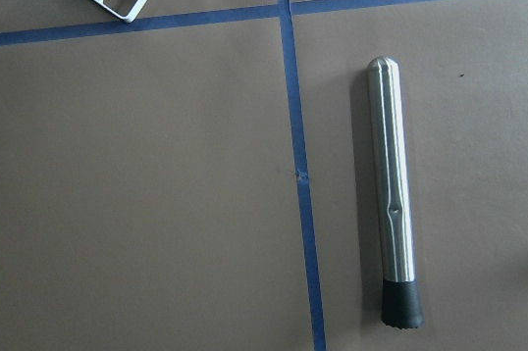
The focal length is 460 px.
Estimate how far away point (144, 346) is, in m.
0.364
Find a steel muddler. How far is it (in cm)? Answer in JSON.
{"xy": [392, 204], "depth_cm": 35.1}
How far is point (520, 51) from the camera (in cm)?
36.7
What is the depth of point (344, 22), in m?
0.363
